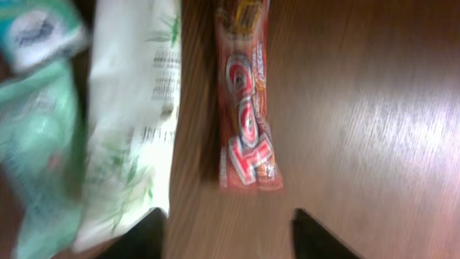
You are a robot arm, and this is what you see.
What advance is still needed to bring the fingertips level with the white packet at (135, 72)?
It's 9.0 cm.
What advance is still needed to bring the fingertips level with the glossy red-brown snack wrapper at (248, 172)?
It's 7.9 cm.
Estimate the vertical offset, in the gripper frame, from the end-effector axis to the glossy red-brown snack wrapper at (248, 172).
You'd move 3.2 cm down.
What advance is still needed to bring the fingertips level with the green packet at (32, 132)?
It's 6.6 cm.
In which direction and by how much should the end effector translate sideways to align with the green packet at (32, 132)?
Best guess: 12.1 cm left.
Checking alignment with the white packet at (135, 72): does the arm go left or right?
left
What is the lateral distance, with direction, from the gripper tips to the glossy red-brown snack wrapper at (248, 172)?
About 1.5 cm right.
